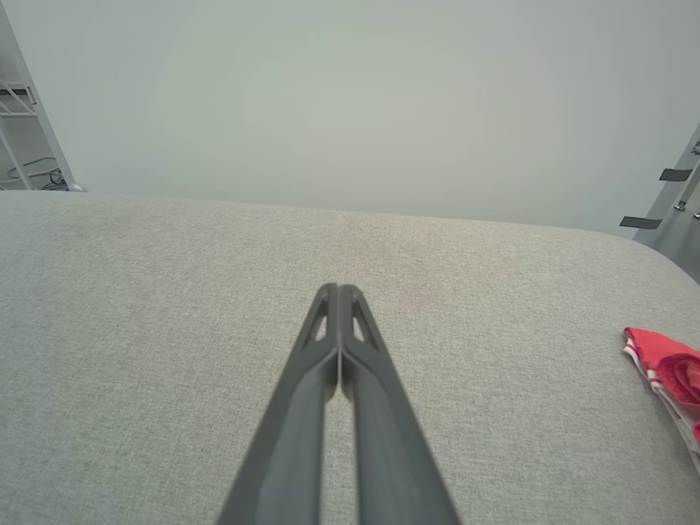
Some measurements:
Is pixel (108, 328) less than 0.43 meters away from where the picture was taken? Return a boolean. True
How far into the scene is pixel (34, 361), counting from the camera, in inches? 10.0 inches.
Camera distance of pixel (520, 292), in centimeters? 35.5 centimeters.
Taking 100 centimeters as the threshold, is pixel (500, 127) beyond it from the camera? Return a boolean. False
